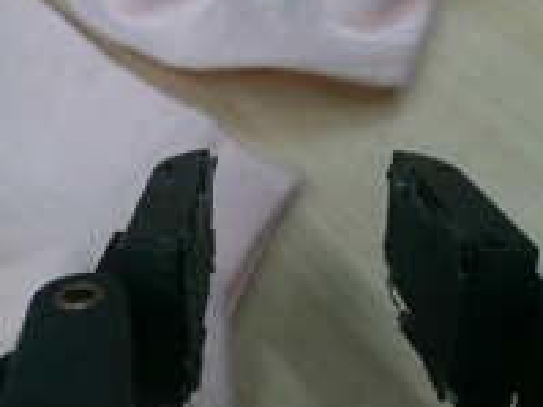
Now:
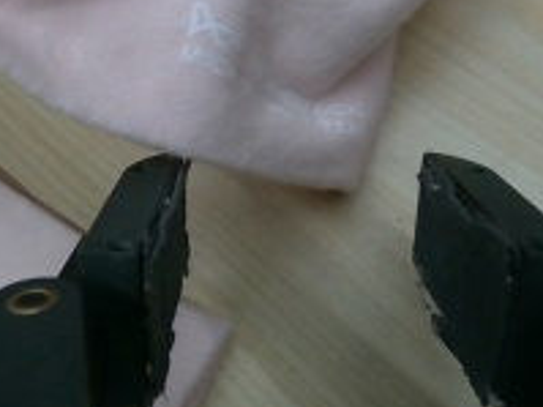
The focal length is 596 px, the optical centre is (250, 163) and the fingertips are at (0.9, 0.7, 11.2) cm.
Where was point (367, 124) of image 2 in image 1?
[417, 34]
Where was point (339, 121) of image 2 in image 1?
[389, 36]
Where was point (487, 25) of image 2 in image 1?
out of view
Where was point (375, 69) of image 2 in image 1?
out of view
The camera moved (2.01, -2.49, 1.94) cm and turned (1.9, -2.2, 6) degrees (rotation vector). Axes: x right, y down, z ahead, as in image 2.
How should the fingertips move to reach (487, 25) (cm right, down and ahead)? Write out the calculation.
In image 1: out of view, so can't triangulate
Depth by eye ≈ 13.5 cm
Right of the camera = (x - centre x) × depth / focal length = (487 - 250) × 13.5 / 596 = 5.4 cm
Down from the camera = (y - centre y) × depth / focal length = (25 - 163) × 13.5 / 596 = -3.1 cm
Offset = (right, down, depth) - fingertips = (5.4, -3.1, 13.5) - (0.9, 0.7, 11.2) = (4.5, -3.8, 2.3) cm
Between the fingers? no
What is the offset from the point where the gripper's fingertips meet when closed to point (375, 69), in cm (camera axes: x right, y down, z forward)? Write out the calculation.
In image 1: out of view, so can't triangulate
Depth by eye ≈ 11.7 cm
Right of the camera = (x - centre x) × depth / focal length = (375 - 250) × 11.7 / 596 = 2.5 cm
Down from the camera = (y - centre y) × depth / focal length = (69 - 163) × 11.7 / 596 = -1.8 cm
Offset = (right, down, depth) - fingertips = (2.5, -1.8, 11.7) - (0.9, 0.7, 11.2) = (1.6, -2.5, 0.5) cm
Between the fingers? no
